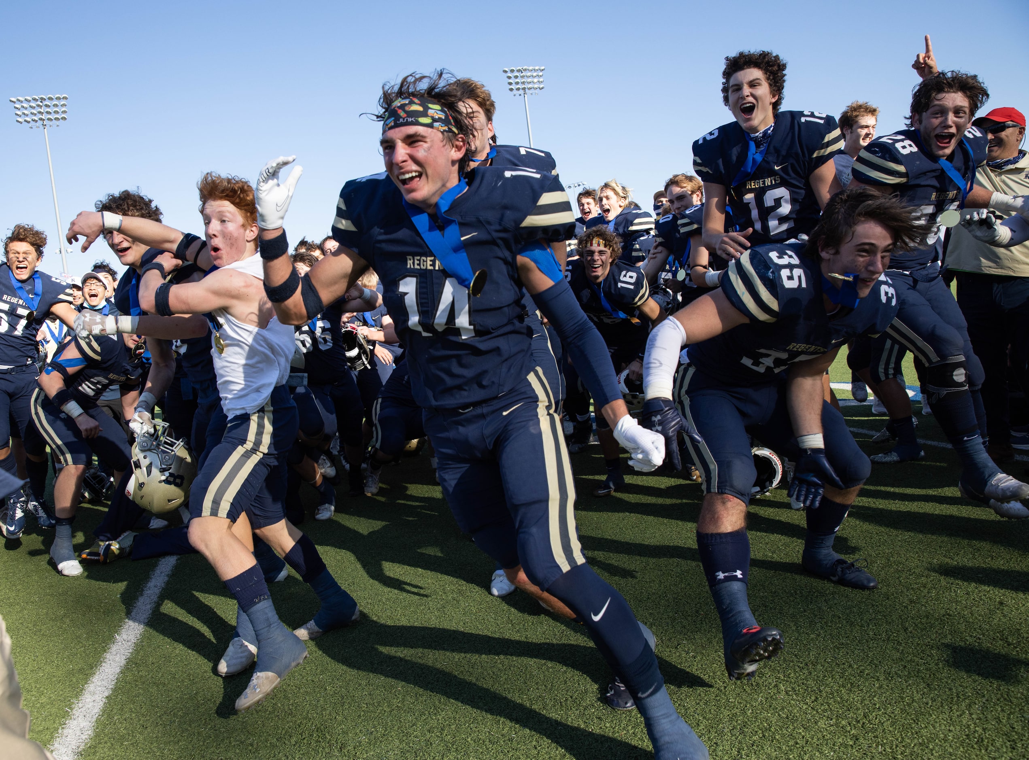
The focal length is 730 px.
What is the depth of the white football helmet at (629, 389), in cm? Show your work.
Endpoints: (624, 369), (637, 415)
Real span ≈ 35.5 cm
Span in pixels = √((637 − 624)² + (415 − 369)²) = 48 px
Depth = focal length × real span ÷ span in pixels = 730 × 35.5 ÷ 48 = 539.9 cm
